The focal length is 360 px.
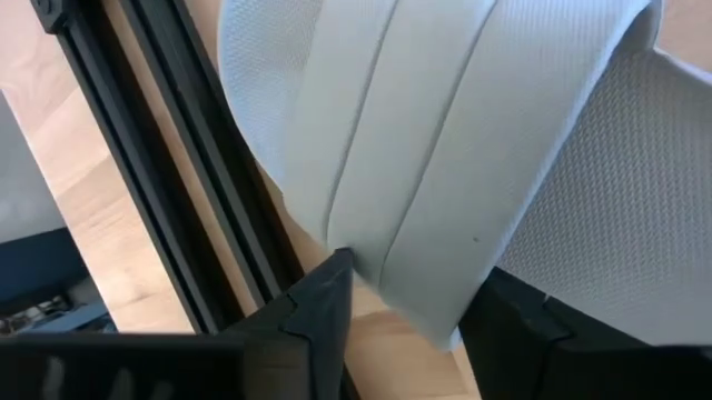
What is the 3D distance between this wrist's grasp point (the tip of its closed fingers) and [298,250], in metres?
0.085

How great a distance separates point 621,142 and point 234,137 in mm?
155

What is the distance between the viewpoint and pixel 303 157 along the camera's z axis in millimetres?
113

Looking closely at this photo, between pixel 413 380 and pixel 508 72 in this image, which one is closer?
pixel 508 72

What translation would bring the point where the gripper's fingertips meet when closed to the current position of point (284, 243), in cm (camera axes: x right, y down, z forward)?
(-4.8, 0.1, 7.0)

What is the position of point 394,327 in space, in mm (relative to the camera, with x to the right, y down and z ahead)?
(17, 60, 176)

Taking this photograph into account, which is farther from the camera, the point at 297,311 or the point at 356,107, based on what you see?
the point at 356,107

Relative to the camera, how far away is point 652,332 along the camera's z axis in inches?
4.31

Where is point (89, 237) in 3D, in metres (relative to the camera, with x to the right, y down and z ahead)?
(-0.194, 0.024, 0.256)

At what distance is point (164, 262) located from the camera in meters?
0.196

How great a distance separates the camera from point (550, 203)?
110 mm

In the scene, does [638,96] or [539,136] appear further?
[638,96]

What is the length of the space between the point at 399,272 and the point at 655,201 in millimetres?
77

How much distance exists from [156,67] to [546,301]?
0.192 m

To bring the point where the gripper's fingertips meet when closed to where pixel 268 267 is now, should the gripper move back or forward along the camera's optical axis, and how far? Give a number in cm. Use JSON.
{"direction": "forward", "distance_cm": 6.1}

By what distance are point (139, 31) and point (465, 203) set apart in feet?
0.605

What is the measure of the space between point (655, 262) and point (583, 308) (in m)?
0.024

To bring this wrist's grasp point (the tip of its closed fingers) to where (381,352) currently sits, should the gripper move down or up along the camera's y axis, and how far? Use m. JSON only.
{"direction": "down", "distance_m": 0.057}

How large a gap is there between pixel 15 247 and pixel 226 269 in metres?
1.963

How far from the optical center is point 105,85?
188 millimetres

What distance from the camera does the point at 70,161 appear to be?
0.799 feet

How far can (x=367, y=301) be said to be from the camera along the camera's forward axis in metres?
0.179

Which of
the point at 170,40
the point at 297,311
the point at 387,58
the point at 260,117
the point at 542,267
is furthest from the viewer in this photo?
the point at 170,40

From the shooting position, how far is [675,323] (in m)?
0.107

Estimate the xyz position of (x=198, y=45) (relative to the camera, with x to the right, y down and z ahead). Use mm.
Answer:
(-80, -79, 177)

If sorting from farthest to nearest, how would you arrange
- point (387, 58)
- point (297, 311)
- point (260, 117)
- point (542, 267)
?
1. point (260, 117)
2. point (542, 267)
3. point (387, 58)
4. point (297, 311)

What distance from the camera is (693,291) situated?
0.103 m
